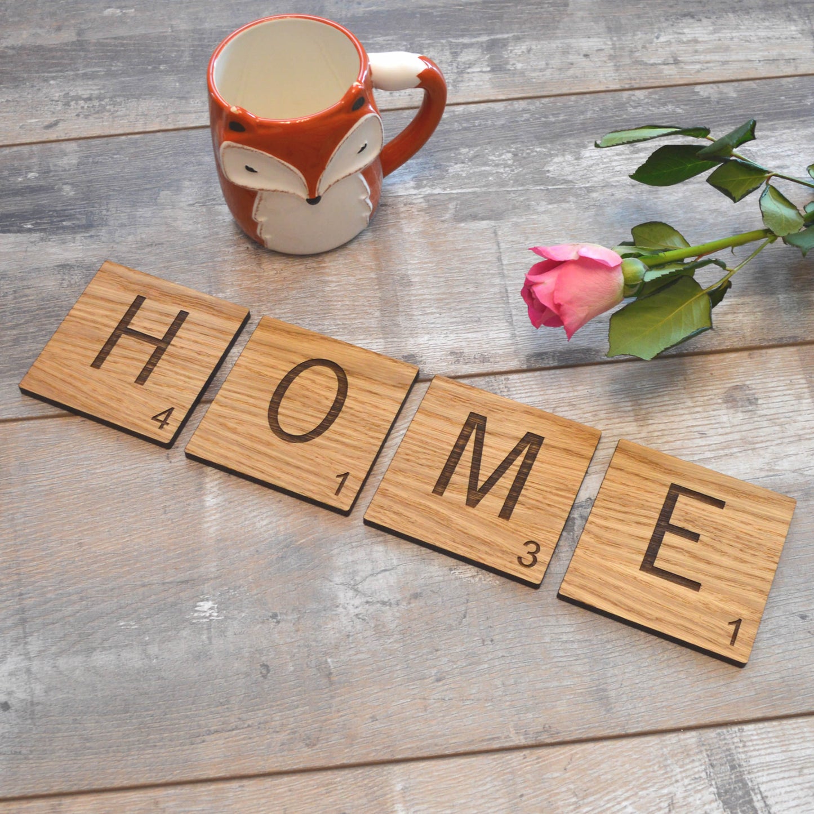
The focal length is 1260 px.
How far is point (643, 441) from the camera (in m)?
0.689
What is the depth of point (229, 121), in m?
0.666
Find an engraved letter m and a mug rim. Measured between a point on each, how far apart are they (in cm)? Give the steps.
Engraved letter m: pixel (498, 473), depth ≈ 67.3 cm
Mug rim: pixel (270, 18), depth ≈ 71.7 cm
Offset across the image ≈ 28.6 cm
Depth offset = 71.7 - 67.3 = 4.4 cm
Distance = √(offset across the image² + depth offset²) = √(28.6² + 4.4²) = 28.9 cm
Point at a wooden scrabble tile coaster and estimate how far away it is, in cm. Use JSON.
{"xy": [680, 551], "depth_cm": 65.0}
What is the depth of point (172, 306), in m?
0.731
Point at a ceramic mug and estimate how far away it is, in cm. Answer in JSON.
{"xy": [309, 129], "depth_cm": 66.3}
